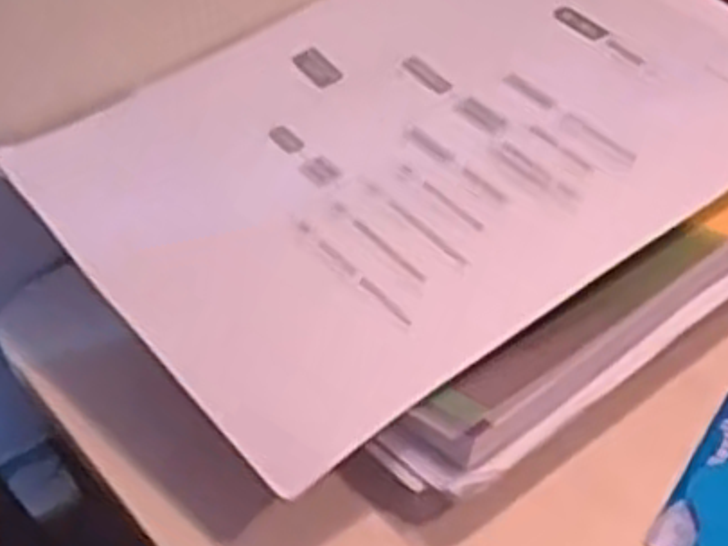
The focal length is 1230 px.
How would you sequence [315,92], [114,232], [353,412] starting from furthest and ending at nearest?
[315,92]
[114,232]
[353,412]

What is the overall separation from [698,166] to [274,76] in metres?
0.19

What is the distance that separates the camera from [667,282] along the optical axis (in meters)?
0.47

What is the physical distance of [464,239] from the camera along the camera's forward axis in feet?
1.60

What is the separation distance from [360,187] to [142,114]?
10.3 centimetres

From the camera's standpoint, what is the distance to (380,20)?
59.2 centimetres

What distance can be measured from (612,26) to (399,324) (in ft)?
0.66

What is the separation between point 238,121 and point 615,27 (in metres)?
0.18

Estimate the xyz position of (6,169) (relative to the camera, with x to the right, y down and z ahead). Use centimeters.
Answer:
(-14.6, -4.2, 52.6)

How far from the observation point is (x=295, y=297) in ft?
1.56

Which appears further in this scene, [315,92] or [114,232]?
[315,92]

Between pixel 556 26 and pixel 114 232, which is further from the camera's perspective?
pixel 556 26

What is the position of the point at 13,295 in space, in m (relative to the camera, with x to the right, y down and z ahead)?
(-0.155, 0.010, 0.567)

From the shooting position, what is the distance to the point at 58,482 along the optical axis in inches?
24.36

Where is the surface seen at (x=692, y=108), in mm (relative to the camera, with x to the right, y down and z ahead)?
(143, -72, 527)

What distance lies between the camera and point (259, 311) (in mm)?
471

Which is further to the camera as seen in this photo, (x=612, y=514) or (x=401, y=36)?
(x=401, y=36)

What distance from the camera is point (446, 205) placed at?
0.50 metres

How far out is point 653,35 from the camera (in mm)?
566

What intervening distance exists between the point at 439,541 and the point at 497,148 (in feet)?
0.56

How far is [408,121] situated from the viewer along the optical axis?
54.2 centimetres

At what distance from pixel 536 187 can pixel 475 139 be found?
0.04 metres

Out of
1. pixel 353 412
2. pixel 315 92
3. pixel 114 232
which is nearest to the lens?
pixel 353 412
